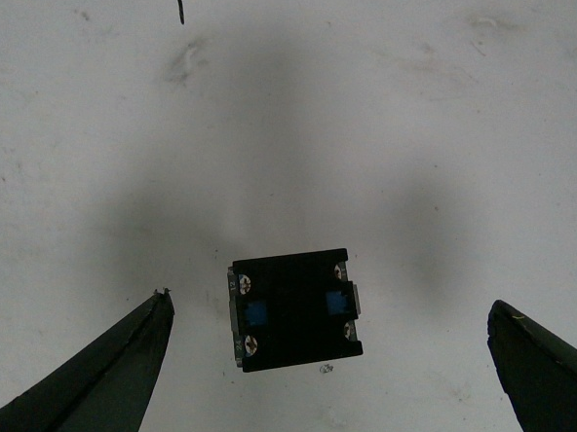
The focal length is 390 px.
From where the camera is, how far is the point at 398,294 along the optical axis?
176 mm

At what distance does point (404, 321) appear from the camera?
174mm

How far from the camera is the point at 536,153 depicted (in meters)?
0.199

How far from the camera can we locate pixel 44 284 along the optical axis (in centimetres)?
16.5

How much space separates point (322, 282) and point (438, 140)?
0.123 meters

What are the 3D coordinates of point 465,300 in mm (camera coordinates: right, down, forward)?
(82, 39, 178)

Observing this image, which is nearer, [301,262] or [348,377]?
[301,262]

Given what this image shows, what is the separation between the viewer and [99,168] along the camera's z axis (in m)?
0.178

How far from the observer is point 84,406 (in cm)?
6.6

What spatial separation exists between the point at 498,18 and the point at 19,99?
254mm

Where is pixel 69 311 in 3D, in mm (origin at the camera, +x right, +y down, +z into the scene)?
(-92, 40, 163)

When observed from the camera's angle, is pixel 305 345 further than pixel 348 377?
No

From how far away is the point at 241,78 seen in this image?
7.63 inches

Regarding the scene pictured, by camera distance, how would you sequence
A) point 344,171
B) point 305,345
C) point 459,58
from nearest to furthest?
point 305,345, point 344,171, point 459,58

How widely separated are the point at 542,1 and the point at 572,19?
0.020 metres

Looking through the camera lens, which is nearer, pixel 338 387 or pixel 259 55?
pixel 338 387

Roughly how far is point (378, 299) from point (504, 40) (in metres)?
0.162

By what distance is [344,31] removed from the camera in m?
0.206

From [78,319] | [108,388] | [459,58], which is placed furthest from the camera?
[459,58]

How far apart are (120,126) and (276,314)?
0.129m

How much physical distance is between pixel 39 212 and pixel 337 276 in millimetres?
140

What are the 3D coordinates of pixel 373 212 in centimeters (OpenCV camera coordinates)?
(4.0, -0.2, 18.4)

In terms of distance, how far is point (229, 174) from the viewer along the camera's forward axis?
0.596ft
